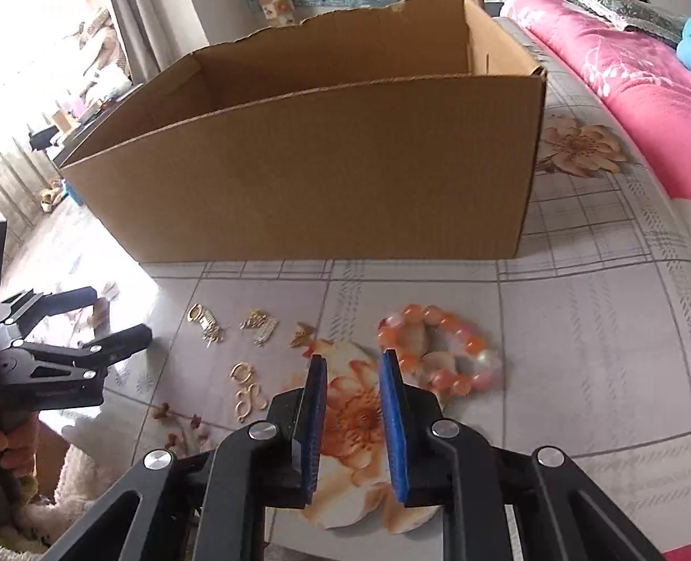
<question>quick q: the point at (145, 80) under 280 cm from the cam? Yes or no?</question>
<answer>Yes.</answer>
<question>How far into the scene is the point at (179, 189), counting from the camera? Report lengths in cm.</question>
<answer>18.0</answer>
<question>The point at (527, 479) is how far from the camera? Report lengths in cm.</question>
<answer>6.2</answer>
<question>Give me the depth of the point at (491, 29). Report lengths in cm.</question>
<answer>15.3</answer>
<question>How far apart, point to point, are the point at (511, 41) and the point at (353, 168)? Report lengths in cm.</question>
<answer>10.2</answer>
